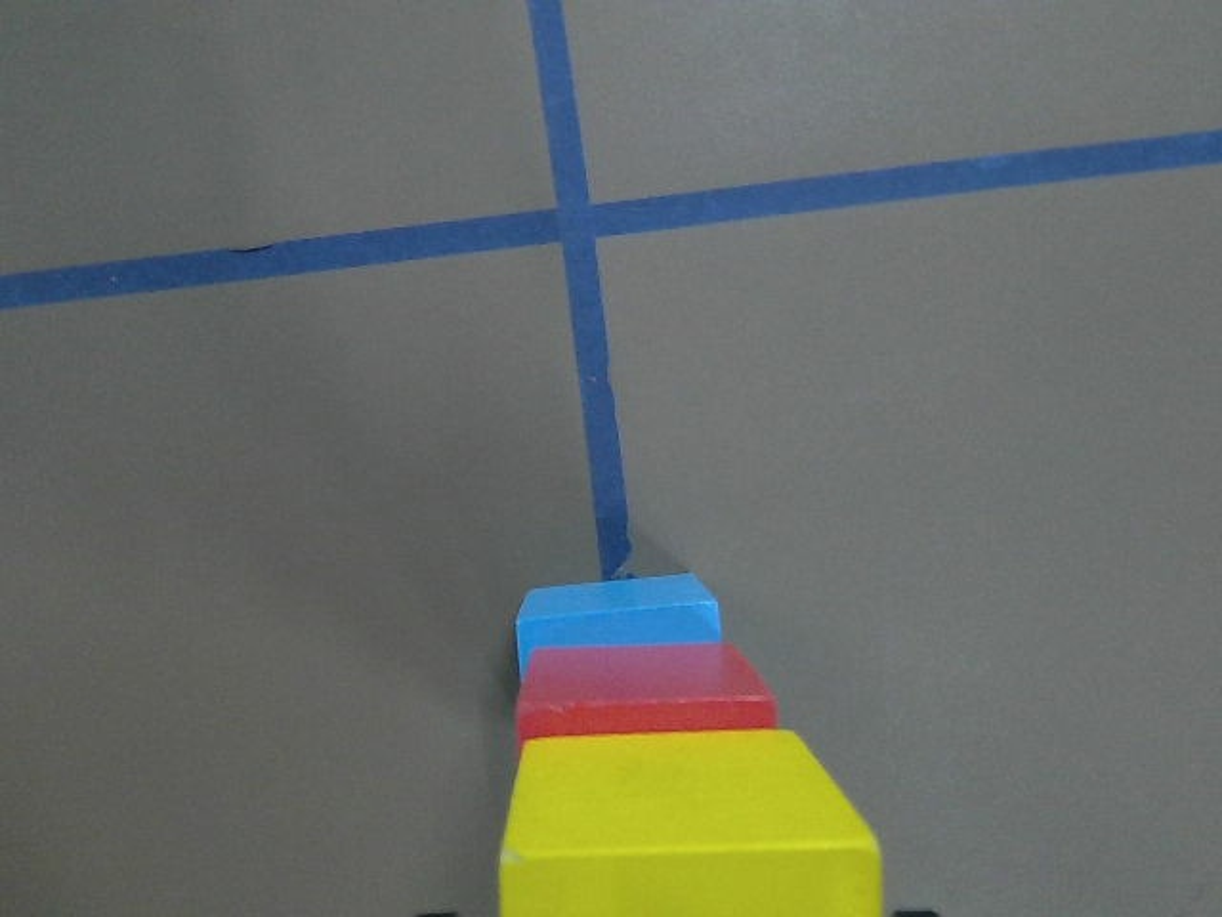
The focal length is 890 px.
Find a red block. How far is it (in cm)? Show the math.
Pixel: (676, 686)
Opposite edges: (518, 699), (760, 679)
Apparent span = √((760 - 518)² + (699 - 679)²) = 243 px
Real span ≈ 5.0 cm
Distance from the camera = focal length × real span / apparent span = 890 × 5.0 / 243 = 18.3 cm
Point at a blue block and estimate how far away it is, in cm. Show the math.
Pixel: (655, 610)
Opposite edges: (517, 633), (715, 600)
Apparent span = √((715 - 517)² + (633 - 600)²) = 201 px
Real span ≈ 4.9 cm
Distance from the camera = focal length × real span / apparent span = 890 × 4.9 / 201 = 21.7 cm
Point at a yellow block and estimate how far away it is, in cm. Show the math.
Pixel: (663, 822)
Opposite edges: (508, 823), (863, 823)
Apparent span = 863 - 508 = 355 px
Real span ≈ 5.3 cm
Distance from the camera = focal length × real span / apparent span = 890 × 5.3 / 355 = 13.3 cm
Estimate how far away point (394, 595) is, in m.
0.264
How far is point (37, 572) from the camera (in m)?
0.261
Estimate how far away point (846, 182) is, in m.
0.265
